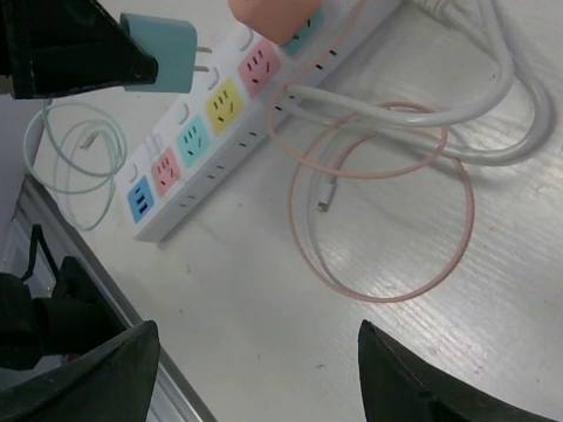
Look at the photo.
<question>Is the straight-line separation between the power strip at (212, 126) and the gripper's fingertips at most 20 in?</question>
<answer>Yes.</answer>
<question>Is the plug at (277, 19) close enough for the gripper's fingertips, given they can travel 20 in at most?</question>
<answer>Yes.</answer>
